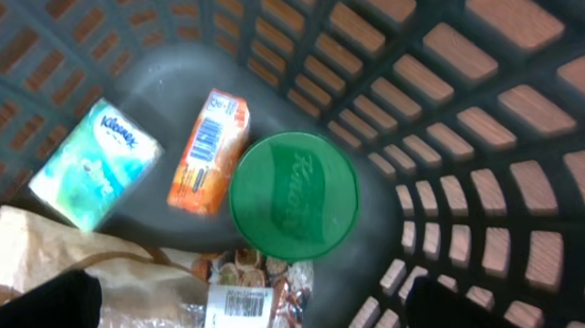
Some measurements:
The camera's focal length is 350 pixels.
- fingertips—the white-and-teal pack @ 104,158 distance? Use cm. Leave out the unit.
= 16.3
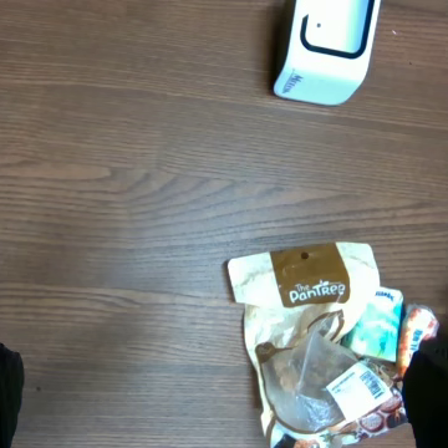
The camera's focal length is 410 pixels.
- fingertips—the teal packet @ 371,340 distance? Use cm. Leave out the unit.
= 37.0
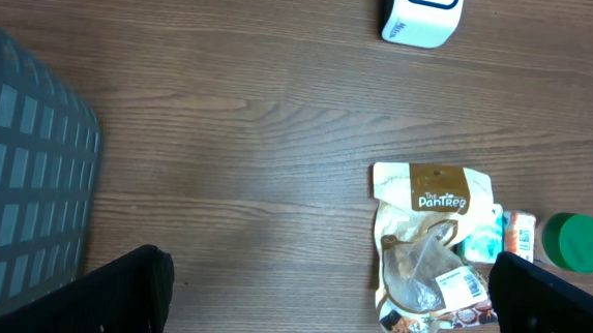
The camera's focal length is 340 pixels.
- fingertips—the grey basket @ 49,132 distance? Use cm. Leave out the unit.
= 26.8
